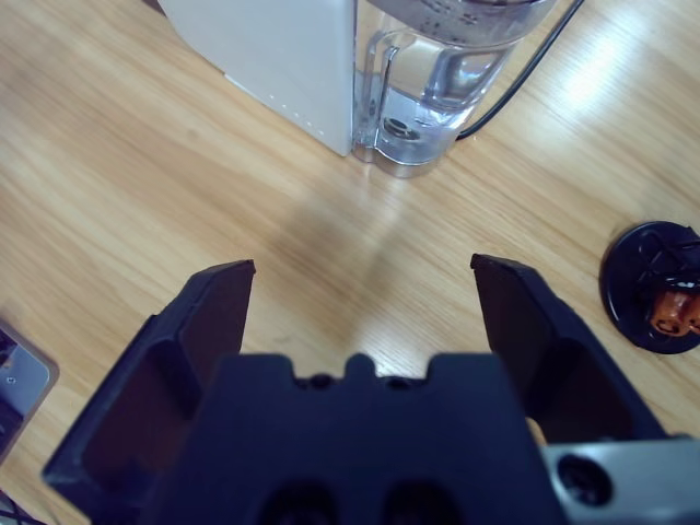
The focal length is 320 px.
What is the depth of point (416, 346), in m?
0.262
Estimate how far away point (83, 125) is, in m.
0.266
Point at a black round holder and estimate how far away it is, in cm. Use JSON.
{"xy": [655, 284], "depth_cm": 25.6}
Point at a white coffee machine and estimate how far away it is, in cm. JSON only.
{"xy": [284, 55], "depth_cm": 18.8}
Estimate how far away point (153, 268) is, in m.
0.259
